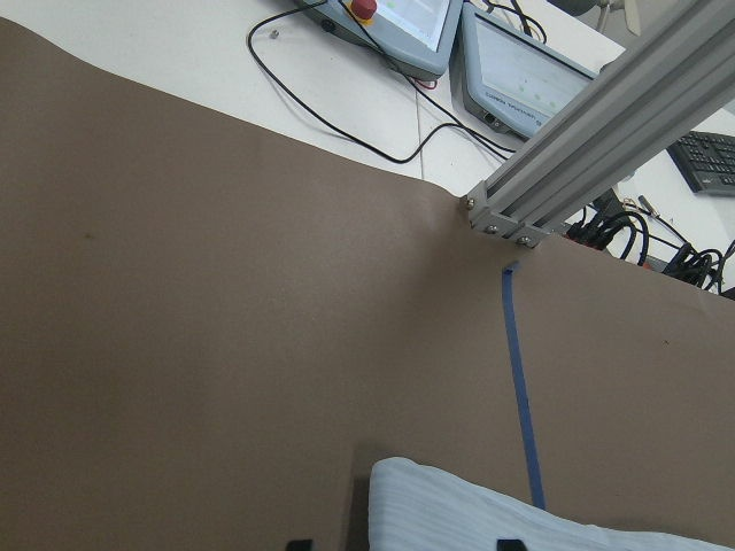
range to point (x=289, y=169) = 36.0 cm
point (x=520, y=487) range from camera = 32.8 cm
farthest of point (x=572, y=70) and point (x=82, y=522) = Point (x=572, y=70)
